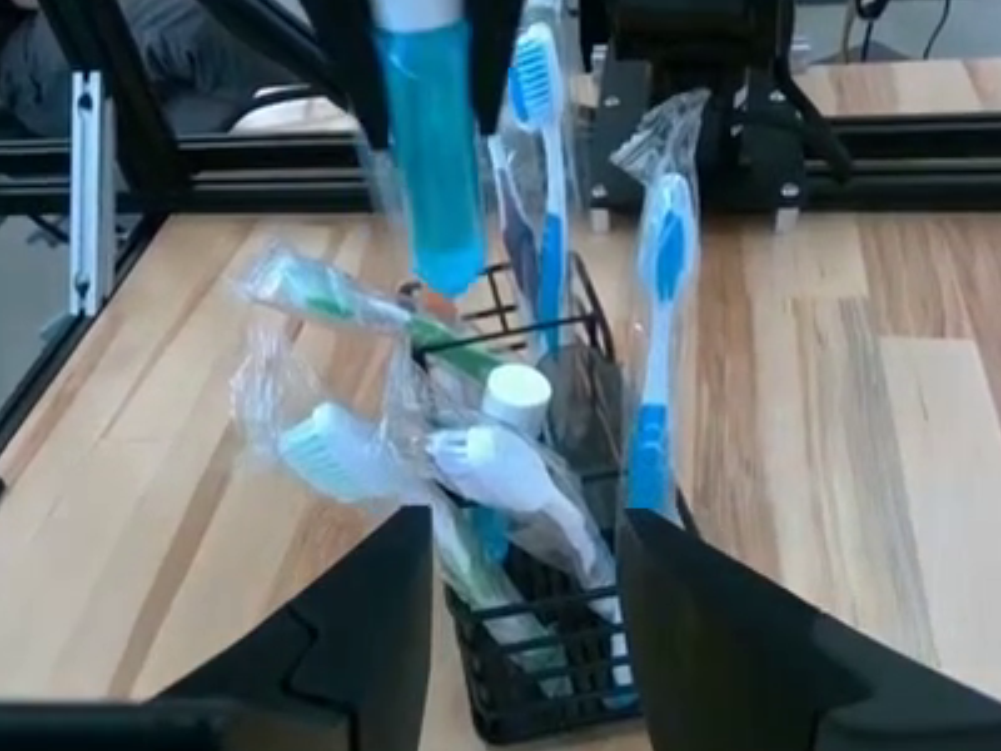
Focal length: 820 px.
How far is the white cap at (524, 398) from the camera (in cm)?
28.6
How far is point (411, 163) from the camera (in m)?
0.187
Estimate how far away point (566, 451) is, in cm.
27.1
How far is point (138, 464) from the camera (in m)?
0.420
